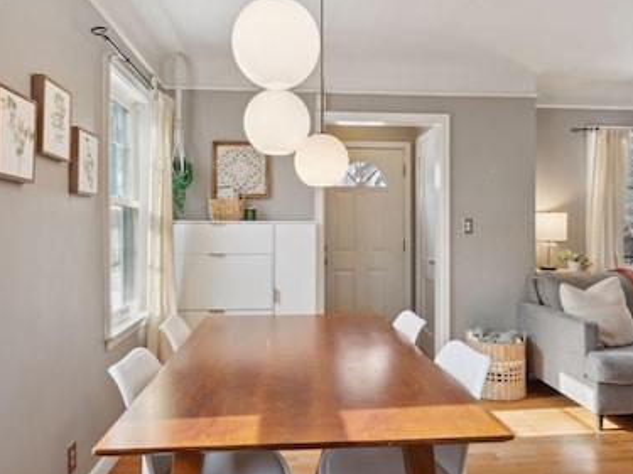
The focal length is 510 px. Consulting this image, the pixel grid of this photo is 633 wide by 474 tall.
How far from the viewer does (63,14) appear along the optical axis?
2048 mm

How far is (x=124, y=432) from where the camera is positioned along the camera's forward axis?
3.76ft

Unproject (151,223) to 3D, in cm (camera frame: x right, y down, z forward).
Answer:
(-104, -9, 319)

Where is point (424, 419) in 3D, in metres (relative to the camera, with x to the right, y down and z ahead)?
(0.26, 0.44, 1.23)

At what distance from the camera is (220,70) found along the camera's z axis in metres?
3.80

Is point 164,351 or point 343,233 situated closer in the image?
point 164,351

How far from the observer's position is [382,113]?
12.9 ft

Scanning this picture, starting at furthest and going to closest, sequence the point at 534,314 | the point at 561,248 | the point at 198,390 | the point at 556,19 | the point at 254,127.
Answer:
the point at 561,248
the point at 534,314
the point at 556,19
the point at 254,127
the point at 198,390

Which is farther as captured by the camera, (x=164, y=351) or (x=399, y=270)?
(x=399, y=270)

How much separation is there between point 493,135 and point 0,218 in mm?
3476

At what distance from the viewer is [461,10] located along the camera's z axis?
2.91 metres

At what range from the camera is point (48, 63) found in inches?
75.7

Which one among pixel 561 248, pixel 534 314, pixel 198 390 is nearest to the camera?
pixel 198 390

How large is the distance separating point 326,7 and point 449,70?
4.72ft

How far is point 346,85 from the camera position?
12.8ft

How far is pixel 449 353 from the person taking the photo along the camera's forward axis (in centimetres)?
182

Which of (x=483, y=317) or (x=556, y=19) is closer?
(x=556, y=19)

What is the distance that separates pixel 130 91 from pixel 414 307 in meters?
3.35

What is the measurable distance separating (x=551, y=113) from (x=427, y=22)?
199 cm

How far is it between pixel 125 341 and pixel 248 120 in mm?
1576

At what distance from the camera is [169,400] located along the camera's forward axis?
1367 millimetres

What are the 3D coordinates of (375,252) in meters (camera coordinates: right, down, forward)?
(0.61, 0.15, 5.16)

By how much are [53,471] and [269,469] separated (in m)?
0.95
